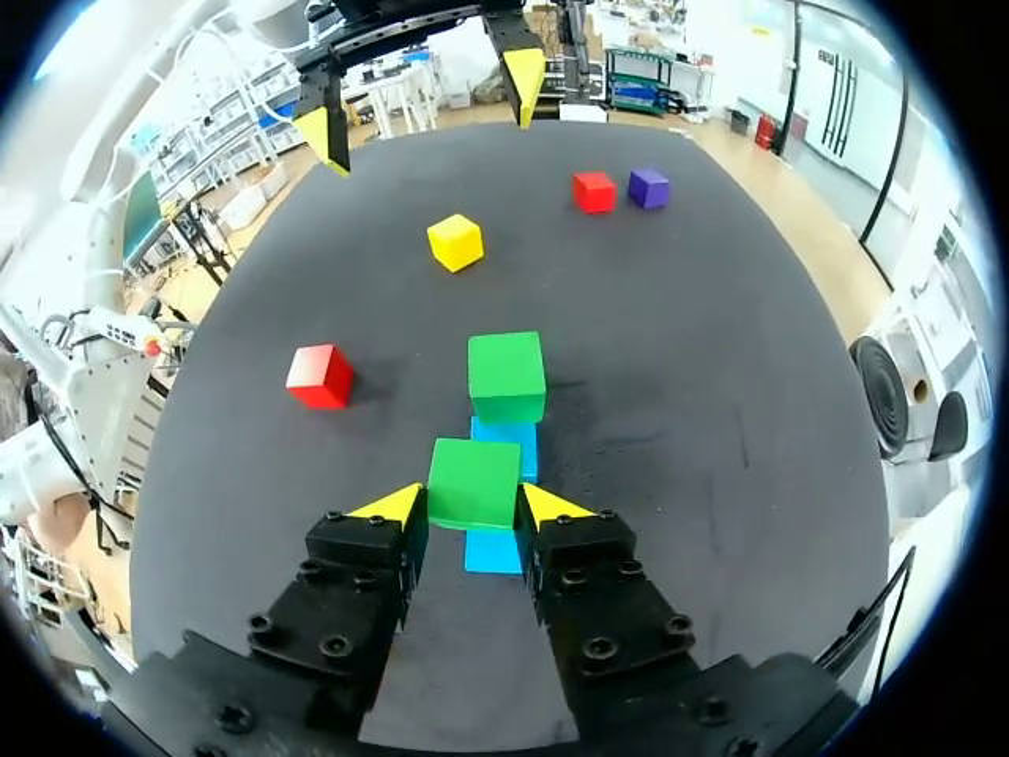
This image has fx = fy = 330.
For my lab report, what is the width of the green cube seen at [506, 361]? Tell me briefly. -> Close to 3 cm.
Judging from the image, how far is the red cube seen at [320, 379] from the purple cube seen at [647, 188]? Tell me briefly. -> Looks like 32 cm.
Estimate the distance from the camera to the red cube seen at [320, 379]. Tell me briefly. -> Depth: 18 cm.
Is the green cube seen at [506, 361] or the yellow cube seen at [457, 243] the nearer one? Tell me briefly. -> The green cube, by the look of it.
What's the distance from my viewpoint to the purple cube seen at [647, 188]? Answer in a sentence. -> The camera is 26 cm from the purple cube seen at [647, 188].
